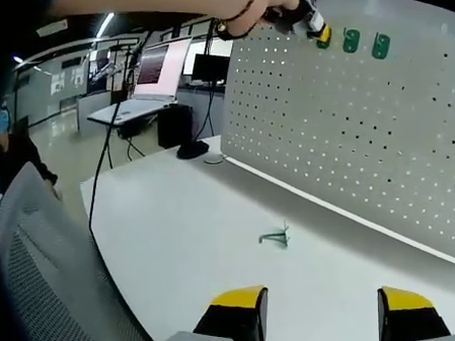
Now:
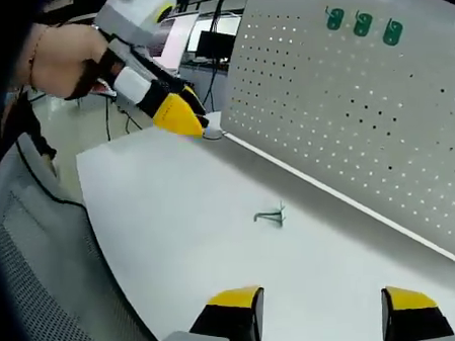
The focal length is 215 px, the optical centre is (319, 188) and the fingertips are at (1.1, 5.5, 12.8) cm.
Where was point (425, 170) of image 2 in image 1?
[423, 179]
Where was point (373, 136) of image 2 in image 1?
[370, 150]
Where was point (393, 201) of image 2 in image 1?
[395, 213]
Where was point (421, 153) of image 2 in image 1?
[418, 163]
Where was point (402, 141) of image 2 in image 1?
[400, 152]
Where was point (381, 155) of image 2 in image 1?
[380, 169]
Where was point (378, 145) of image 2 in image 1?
[376, 159]
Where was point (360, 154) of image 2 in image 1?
[359, 170]
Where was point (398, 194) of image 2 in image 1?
[400, 206]
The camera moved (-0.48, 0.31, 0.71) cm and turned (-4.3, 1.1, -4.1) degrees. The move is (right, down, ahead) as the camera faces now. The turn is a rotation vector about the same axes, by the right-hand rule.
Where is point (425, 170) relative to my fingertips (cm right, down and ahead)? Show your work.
In image 1: (423, 179)
Lens distortion: too large to triangulate
Estimated depth ≈ 31.8 cm
Right of the camera ≈ 17.2 cm
Down from the camera ≈ -2.9 cm
Offset = (right, down, depth) - fingertips = (17.2, -2.9, 31.8) - (1.1, 5.5, 12.8) = (16.1, -8.4, 19.0) cm
Between the fingers? no
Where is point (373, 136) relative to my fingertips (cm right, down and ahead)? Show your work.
In image 1: (370, 150)
Lens distortion: small
Corrected for the turn = (370, 150) rotated by (4.3, -1.1, 4.1) degrees = (370, 137)
Parallax in x = 370 - 373 = -3 px, too small to triangulate
Estimated depth ≈ 33.9 cm
Right of the camera ≈ 8.9 cm
Down from the camera ≈ -8.6 cm
Offset = (right, down, depth) - fingertips = (8.9, -8.6, 33.9) - (1.1, 5.5, 12.8) = (7.8, -14.1, 21.1) cm
Between the fingers? no
